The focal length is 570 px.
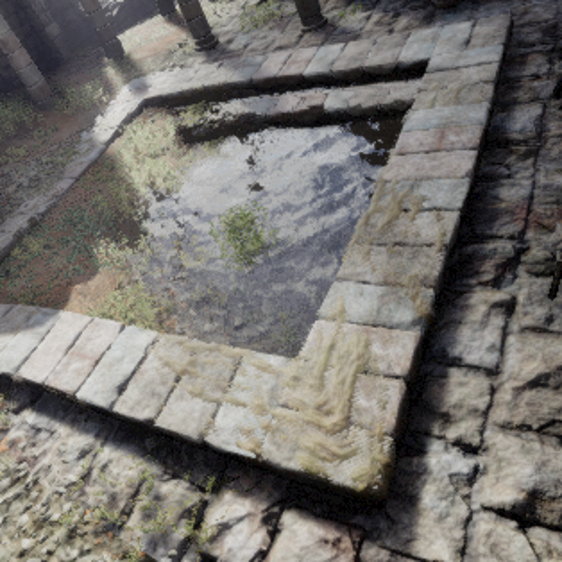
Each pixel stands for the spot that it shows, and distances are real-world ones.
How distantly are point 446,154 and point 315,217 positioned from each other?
222 cm

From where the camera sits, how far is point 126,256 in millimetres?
10172

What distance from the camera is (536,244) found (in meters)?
7.26

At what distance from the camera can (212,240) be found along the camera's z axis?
9.75 metres

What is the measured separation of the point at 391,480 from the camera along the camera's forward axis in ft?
18.6

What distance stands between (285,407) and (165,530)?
1762 mm

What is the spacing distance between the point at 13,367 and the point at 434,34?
388 inches

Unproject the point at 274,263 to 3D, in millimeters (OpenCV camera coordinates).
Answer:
(-133, -300, 8940)

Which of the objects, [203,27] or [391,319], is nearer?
[391,319]

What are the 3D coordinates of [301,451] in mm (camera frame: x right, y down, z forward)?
(167, 1664, 5997)

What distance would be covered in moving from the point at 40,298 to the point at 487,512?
25.5 feet

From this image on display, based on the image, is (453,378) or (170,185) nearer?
(453,378)

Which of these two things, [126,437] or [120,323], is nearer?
[126,437]

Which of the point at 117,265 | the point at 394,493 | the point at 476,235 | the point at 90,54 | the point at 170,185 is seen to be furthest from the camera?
the point at 90,54

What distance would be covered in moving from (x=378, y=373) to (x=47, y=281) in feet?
21.9

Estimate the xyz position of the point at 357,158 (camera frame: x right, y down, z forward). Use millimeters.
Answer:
(1322, -2234, 10290)

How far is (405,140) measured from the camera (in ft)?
29.8

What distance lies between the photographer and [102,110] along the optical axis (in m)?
15.0

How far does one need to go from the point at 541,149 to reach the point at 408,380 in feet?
14.0

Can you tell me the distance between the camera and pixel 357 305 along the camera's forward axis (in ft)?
23.3

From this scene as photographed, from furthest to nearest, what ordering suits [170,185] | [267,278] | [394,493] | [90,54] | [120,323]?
1. [90,54]
2. [170,185]
3. [267,278]
4. [120,323]
5. [394,493]

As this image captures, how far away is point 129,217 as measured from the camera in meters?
11.1

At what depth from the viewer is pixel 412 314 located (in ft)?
22.3
